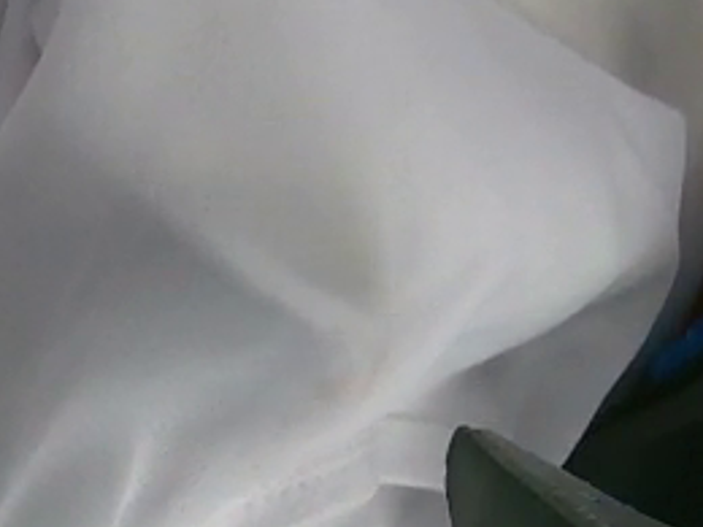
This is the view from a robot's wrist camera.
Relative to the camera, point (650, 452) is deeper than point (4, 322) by 0.117 metres.
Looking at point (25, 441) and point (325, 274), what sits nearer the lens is point (25, 441).
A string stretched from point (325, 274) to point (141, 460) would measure 0.035 metres.
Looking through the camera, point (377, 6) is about 0.150 metres away.
